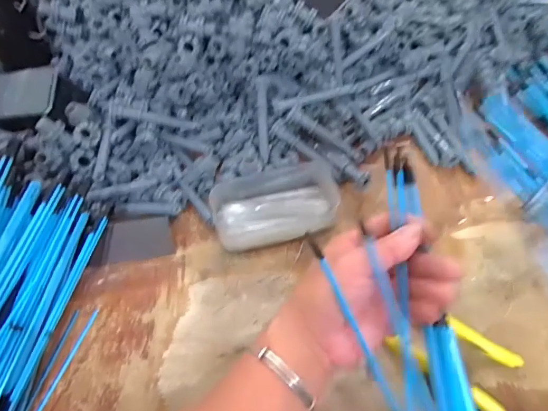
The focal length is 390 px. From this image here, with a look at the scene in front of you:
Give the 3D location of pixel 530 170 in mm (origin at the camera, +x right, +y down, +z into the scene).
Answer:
(275, -38, 419)

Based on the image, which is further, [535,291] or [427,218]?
[427,218]

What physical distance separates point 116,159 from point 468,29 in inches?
18.59

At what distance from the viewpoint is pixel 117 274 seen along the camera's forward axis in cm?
36.8

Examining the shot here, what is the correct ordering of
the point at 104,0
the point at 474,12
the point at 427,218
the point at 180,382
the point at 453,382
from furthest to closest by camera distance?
the point at 474,12 → the point at 104,0 → the point at 427,218 → the point at 180,382 → the point at 453,382

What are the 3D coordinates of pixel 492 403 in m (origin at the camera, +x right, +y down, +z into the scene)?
(0.160, 0.145, 0.287)

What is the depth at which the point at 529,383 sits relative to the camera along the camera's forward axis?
0.300m

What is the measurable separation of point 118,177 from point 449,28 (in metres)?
0.467

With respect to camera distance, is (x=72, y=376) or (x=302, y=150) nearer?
(x=72, y=376)

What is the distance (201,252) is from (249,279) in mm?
56

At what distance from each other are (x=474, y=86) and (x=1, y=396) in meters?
0.577

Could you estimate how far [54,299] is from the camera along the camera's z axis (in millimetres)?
311

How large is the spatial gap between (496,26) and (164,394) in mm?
608

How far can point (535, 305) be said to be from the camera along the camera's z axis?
33.8 cm

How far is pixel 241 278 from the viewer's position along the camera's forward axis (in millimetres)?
365

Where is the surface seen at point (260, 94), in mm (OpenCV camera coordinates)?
(-15, -121, 429)

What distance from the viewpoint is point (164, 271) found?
14.48 inches

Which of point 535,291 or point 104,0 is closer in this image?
point 535,291

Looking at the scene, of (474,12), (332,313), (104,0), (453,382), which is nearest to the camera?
(332,313)

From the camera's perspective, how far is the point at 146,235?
1.236 ft

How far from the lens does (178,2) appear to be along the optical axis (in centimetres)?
44.7

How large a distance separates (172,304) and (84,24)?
1.186 feet

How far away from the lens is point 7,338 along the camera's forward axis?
0.277m
